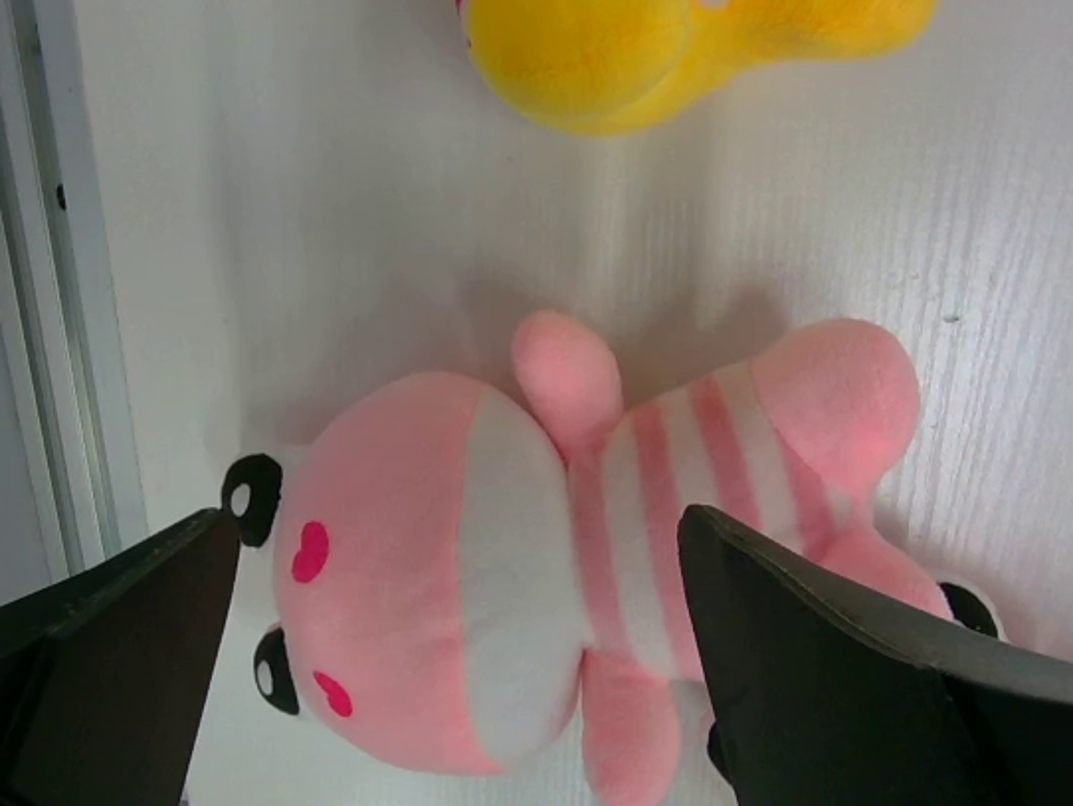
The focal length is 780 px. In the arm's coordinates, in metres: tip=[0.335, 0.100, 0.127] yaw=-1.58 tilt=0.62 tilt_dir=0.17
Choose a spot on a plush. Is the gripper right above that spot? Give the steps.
Plush: at (600, 42)
Spot straight below the gripper: (482, 453)
Gap right in the image ≈ 0.024 m
Gap up in the image ≈ 0.089 m
Image right, in the arm's axes = (cos(yaw), sin(yaw)) = (cos(-1.58), sin(-1.58)) = (-0.009, -1.000)
Image up, in the arm's axes = (-sin(yaw), cos(yaw)) = (1.000, -0.009)
Move = gap right × image right + gap up × image up = 0.024 × (-0.009, -1.000) + 0.089 × (1.000, -0.009) = (0.089, -0.025) m
New position = tip + move = (0.335, 0.100) + (0.089, -0.025) = (0.424, 0.075) m
Distance to move = √(0.089² + (-0.025)²) = 0.092 m
Lined up (within 0.02 m)? 0.092 ≥ 0.02, so no
